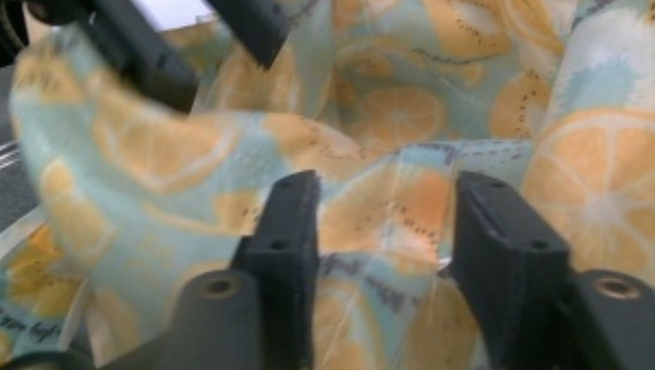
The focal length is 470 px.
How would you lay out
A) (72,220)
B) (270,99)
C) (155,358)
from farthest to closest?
(270,99), (72,220), (155,358)

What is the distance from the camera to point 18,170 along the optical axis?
1230 mm

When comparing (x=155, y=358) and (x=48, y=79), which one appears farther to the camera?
(x=48, y=79)

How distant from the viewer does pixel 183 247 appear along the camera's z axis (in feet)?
0.41

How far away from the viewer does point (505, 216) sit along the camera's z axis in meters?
0.08

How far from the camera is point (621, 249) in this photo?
0.09m

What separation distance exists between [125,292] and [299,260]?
7.4 centimetres

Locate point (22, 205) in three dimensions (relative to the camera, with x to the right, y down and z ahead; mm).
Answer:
(-731, 49, 1160)

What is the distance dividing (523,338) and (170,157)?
0.12m

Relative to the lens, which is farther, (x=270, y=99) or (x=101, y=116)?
(x=270, y=99)

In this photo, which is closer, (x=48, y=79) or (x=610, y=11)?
(x=610, y=11)

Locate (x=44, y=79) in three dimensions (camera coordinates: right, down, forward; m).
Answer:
(-0.093, -0.035, 0.158)

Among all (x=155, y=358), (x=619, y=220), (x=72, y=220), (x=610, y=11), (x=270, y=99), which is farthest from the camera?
(x=270, y=99)

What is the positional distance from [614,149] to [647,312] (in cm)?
6.6

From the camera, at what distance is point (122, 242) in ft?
0.47

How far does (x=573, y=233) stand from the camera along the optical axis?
0.306 ft

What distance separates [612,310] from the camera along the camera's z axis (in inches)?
2.38

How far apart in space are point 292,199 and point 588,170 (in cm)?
6.3

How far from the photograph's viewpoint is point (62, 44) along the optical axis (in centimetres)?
16.1

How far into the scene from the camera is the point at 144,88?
0.496ft

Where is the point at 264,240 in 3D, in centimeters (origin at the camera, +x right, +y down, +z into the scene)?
(-1.0, 0.9, 7.9)

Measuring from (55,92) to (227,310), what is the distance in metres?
0.12

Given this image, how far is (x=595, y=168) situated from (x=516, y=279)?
4.4 centimetres
